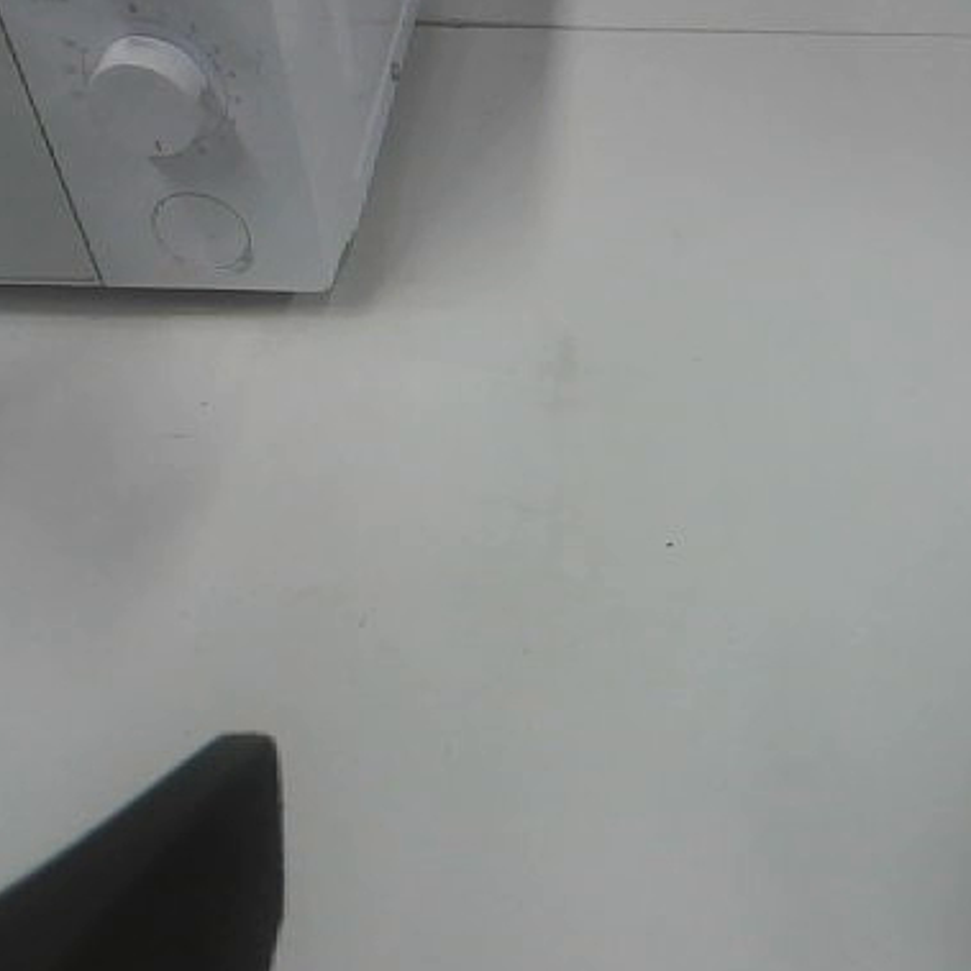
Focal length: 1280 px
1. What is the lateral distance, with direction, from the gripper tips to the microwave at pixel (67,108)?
Left by 19.4 cm.
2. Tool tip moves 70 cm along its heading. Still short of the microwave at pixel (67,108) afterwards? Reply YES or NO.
NO.
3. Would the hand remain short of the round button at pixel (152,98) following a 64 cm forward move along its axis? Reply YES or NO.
NO.
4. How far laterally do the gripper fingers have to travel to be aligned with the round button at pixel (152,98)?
Left by 15.7 cm.
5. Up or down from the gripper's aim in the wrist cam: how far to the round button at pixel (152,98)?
Up by 4.4 cm.
